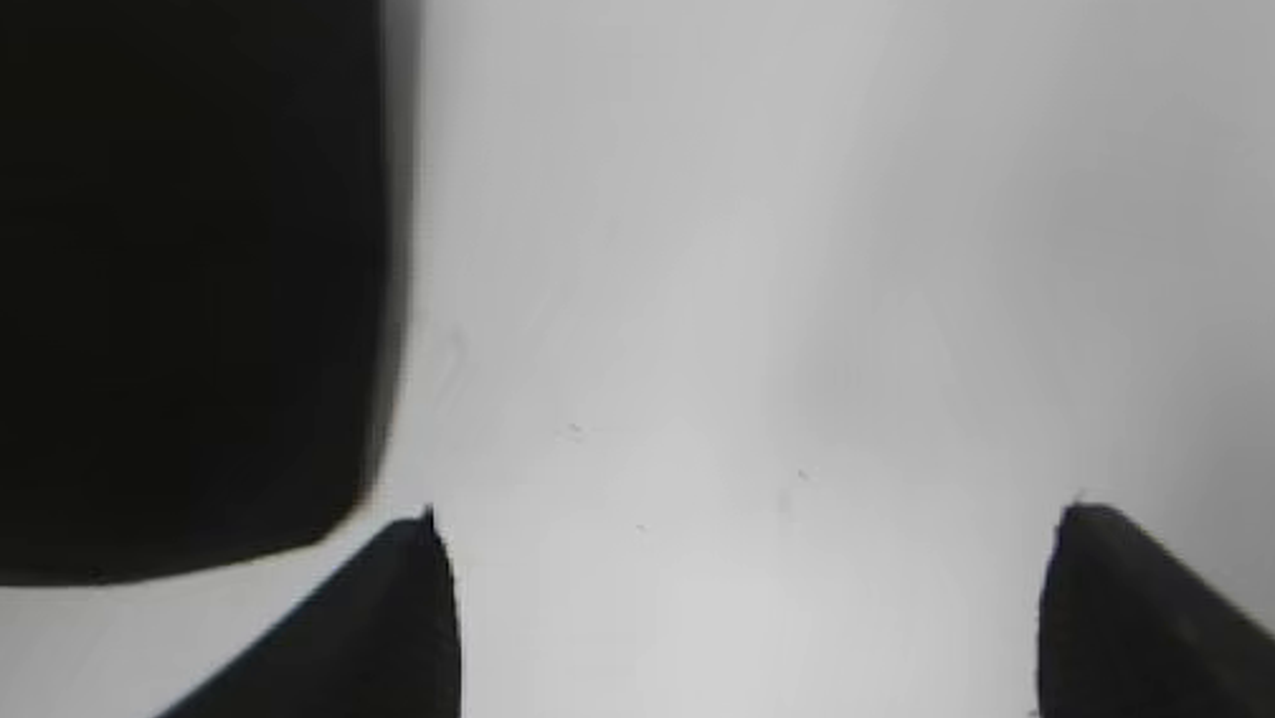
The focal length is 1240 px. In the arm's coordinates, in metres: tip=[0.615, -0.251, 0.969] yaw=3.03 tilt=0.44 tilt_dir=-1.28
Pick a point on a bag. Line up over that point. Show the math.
Bag: at (150, 199)
Going straight down, the gripper lands at: (875, 447)
Offset right in the image ≈ -0.131 m
Offset up in the image ≈ 0.054 m
Image right, in the arm's axes = (cos(yaw), sin(yaw)) = (cos(3.03), sin(3.03)) = (-0.994, 0.111)
Image up, in the arm's axes = (-sin(yaw), cos(yaw)) = (-0.111, -0.994)
Move = offset right × image right + offset up × image up = -0.131 × (-0.994, 0.111) + 0.054 × (-0.111, -0.994) = (0.124, -0.068) m
Goal = tip + move = (0.615, -0.251) + (0.124, -0.068) = (0.739, -0.319) m
Distance to move = √(0.124² + (-0.068)²) = 0.141 m
Lined up to begin with (within 0.02 m)? 0.141 ≥ 0.02, so no
